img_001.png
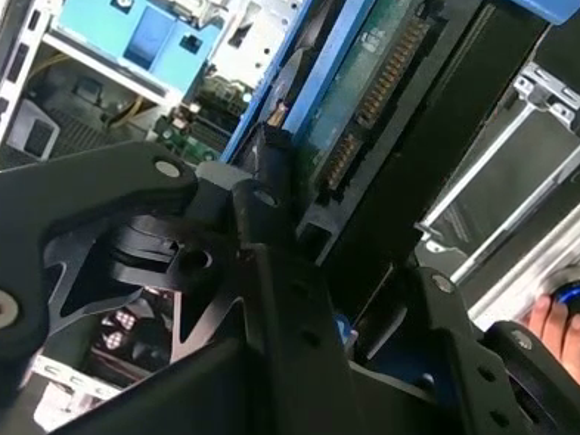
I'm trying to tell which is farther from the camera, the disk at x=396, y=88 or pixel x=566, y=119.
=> Pixel x=566, y=119
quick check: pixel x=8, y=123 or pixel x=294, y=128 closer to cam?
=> Pixel x=294, y=128
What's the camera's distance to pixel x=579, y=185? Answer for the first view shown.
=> 0.373 m
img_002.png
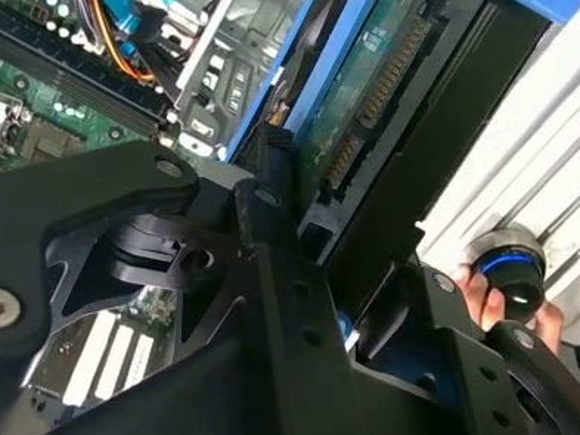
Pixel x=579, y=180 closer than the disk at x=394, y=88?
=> No
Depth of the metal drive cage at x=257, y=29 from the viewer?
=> 0.275 m
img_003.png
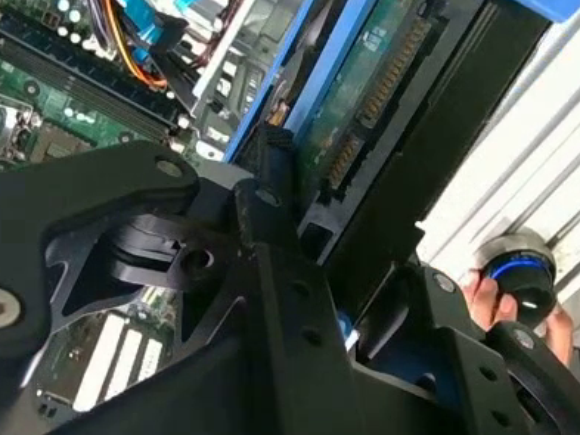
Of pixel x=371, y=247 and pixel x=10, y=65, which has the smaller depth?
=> Pixel x=371, y=247
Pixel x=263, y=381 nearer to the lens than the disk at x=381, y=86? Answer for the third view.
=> Yes
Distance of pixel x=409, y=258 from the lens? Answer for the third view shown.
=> 0.132 m
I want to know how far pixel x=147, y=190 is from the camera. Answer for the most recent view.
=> 0.103 m
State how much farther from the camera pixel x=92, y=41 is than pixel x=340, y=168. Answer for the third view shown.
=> 0.256 m
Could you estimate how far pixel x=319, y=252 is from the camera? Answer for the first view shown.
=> 0.122 m
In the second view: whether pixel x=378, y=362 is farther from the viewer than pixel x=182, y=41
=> No
